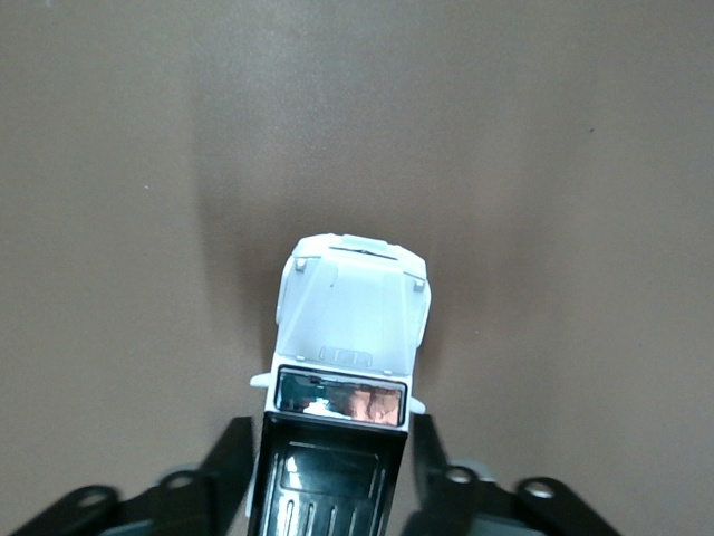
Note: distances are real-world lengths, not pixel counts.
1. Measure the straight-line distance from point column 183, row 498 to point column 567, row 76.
18.3 centimeters
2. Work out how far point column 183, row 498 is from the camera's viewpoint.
10.7 centimeters
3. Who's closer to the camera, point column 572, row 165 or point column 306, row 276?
Point column 306, row 276
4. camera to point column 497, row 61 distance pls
15.6 centimeters
